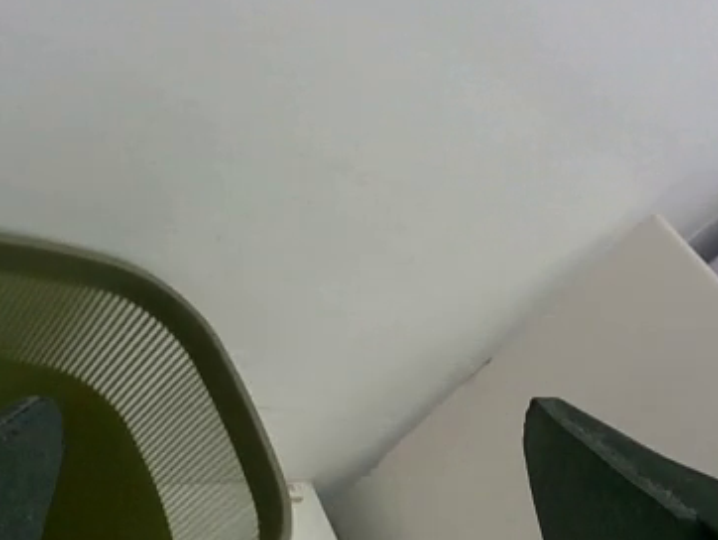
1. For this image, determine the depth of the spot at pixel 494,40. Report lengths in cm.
Around 54.5 cm.
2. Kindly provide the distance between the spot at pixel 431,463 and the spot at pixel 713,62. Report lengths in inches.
I'd say 21.7 in.
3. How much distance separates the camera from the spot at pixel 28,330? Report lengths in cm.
The spot at pixel 28,330 sits about 52.1 cm away.
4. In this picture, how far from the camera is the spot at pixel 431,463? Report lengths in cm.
Close to 97.4 cm.
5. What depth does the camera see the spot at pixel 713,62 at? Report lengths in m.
The camera is 0.686 m from the spot at pixel 713,62.
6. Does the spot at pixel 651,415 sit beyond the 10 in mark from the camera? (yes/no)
yes
